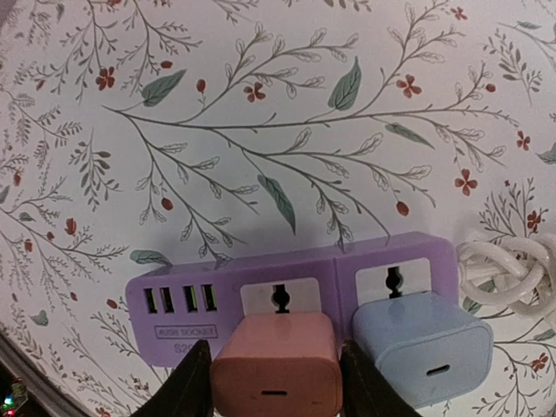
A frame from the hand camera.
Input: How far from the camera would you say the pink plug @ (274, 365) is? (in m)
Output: That's 0.08 meters.
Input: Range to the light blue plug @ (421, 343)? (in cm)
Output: Approximately 8 centimeters.
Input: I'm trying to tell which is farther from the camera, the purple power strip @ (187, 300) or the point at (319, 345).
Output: The purple power strip @ (187, 300), by depth.
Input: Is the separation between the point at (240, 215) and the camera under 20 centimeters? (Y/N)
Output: Y
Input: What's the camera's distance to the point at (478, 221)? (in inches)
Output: Estimated at 6 inches.
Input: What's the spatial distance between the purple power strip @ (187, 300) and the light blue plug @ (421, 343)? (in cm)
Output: My estimate is 10 centimeters.
